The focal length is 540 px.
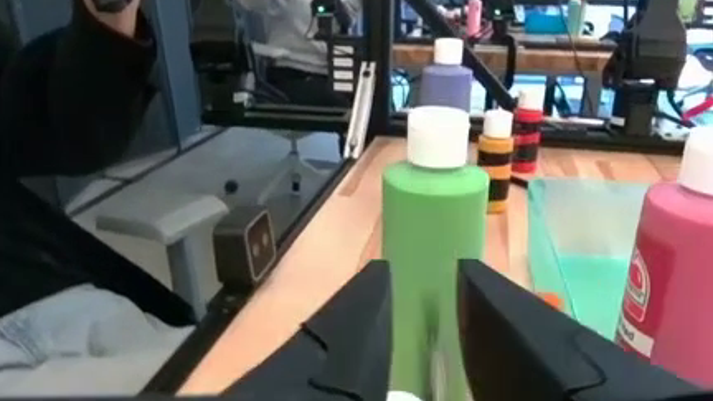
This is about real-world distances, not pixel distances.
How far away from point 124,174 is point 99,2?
280.8 cm

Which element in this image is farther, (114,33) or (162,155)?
(162,155)

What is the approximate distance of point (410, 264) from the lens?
246 mm

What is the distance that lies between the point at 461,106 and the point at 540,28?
181.0cm

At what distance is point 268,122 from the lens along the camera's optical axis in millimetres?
841

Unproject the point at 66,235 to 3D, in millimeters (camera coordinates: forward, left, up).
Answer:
(676, 355, -43)

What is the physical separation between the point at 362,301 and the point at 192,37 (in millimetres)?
787

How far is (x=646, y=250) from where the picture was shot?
0.22 meters

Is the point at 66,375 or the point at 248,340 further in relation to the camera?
the point at 66,375

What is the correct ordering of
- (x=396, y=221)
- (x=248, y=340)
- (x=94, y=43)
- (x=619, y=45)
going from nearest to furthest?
(x=396, y=221) < (x=248, y=340) < (x=94, y=43) < (x=619, y=45)

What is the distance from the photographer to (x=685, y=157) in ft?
0.67

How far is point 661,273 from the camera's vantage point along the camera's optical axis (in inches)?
8.30

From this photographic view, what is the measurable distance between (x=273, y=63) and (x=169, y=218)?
5.172 feet

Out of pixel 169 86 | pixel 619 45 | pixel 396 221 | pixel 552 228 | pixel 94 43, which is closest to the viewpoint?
pixel 396 221

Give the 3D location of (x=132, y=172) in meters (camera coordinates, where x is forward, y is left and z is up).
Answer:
(3.036, 1.235, 0.156)

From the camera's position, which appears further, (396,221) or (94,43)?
(94,43)

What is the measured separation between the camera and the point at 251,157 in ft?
10.54

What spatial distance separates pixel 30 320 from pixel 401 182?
0.48m

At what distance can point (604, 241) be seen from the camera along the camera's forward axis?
44.1 cm

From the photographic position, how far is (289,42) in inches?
83.68

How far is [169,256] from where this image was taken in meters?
0.77

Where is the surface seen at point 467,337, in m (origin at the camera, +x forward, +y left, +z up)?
(0.096, -0.020, -0.025)
